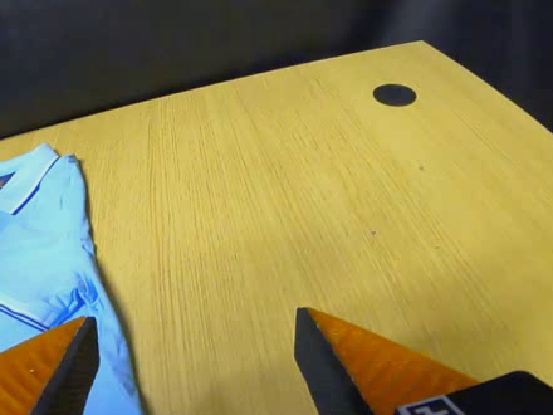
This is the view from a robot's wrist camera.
depth at the surface at (524, 164): 34.4 cm
the surface at (441, 265) z-depth: 28.7 cm
more distant: the surface at (361, 308) or the surface at (40, 406): the surface at (361, 308)
